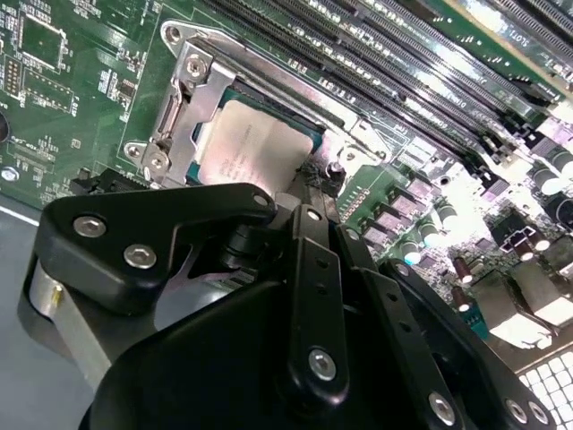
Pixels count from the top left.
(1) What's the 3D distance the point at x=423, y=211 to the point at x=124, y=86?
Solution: 141 mm.
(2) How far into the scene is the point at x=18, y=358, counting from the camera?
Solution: 243 mm.
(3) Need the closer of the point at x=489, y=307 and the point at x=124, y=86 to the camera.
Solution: The point at x=124, y=86.
